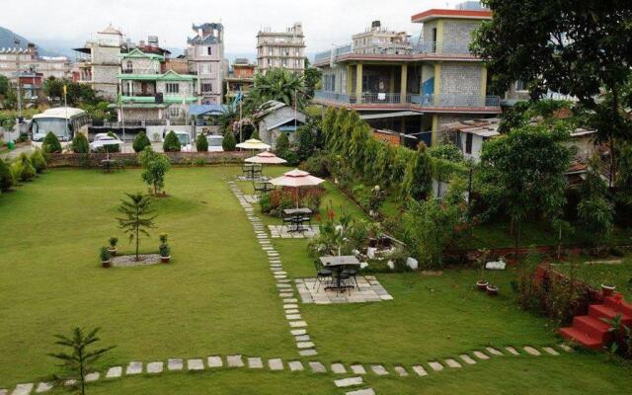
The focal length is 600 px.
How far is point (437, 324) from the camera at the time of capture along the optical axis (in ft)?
42.4

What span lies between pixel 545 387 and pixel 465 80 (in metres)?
28.0

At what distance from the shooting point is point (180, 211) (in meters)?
24.3

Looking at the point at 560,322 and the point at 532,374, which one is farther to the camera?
the point at 560,322

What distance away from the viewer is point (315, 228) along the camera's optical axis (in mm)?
21781

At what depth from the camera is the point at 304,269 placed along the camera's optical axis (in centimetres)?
1686

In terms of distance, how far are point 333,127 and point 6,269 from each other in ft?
64.5

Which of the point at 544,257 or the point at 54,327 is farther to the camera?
the point at 544,257

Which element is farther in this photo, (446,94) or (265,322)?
(446,94)

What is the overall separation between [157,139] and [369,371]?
45.3 metres

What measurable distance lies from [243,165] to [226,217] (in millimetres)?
14082

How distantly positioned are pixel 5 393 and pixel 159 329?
3.25 metres

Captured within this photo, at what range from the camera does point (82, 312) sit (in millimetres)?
13078

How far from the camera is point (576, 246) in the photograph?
1955cm

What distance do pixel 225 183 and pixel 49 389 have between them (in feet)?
72.7

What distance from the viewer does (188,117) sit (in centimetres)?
6272

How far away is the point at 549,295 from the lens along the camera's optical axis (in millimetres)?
13422

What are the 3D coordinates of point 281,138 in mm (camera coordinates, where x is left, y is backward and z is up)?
(2145, -37562, 3699)

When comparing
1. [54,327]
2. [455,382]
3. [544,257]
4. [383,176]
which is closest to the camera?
[455,382]

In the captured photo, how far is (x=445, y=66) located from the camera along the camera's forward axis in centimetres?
3531

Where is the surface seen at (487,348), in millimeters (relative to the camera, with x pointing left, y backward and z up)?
(-3379, -11766, -2970)

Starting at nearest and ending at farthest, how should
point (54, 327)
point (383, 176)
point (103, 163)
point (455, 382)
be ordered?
point (455, 382), point (54, 327), point (383, 176), point (103, 163)

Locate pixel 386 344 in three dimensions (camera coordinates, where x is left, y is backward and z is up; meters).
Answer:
(-1.39, -11.77, -2.89)
